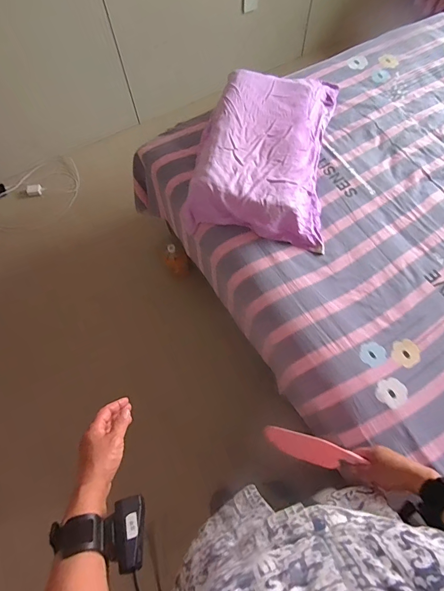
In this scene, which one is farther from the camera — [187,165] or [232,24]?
[232,24]

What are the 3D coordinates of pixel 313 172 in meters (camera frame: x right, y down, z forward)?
(0.296, -0.397, 1.030)

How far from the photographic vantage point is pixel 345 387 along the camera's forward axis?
0.839 meters

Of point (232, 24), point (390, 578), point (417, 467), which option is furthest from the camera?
point (232, 24)

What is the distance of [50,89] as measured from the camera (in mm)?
1779

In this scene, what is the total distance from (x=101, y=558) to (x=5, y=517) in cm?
154.9

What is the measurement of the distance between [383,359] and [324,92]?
0.926 meters

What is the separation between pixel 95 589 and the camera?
387 mm

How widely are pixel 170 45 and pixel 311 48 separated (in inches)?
33.01

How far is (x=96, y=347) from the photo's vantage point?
1.996 m

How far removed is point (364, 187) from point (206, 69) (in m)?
1.334

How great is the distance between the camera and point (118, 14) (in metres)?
1.448

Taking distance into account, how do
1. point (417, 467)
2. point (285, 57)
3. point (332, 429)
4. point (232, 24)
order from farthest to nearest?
point (285, 57)
point (232, 24)
point (332, 429)
point (417, 467)

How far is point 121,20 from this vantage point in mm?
1468

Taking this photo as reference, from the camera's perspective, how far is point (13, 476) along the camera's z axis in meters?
1.692

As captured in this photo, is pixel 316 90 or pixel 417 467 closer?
pixel 417 467

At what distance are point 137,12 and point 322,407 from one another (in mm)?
1849

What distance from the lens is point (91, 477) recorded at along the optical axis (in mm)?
452

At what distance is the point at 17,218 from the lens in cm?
163.2

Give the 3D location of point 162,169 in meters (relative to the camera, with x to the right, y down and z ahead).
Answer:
(-0.195, -0.428, 1.112)

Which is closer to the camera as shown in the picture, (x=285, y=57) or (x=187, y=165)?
(x=187, y=165)

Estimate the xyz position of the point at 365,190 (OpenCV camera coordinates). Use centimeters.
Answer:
(45.9, -33.7, 101.7)

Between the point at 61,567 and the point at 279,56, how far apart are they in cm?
229.5
